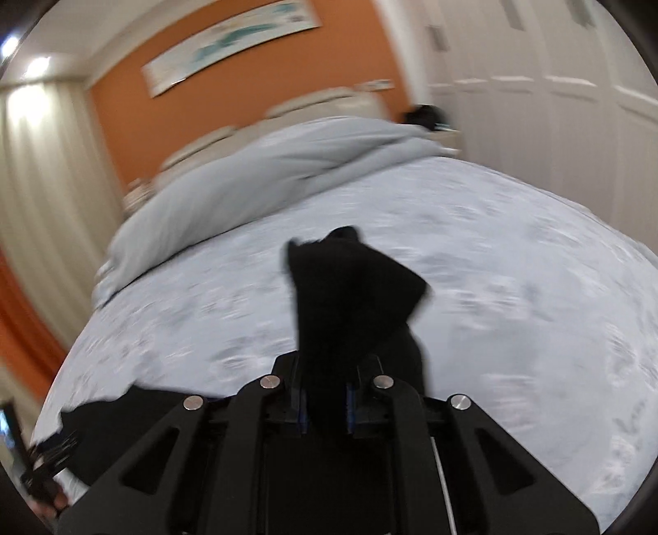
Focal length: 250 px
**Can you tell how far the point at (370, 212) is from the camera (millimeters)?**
649 mm.

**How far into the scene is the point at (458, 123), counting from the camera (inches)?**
60.2 in.

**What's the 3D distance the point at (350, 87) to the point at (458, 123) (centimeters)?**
88.6 cm.

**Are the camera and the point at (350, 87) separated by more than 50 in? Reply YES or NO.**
YES.

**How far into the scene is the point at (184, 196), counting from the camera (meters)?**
0.802 m.

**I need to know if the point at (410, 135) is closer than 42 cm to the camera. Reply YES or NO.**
NO.

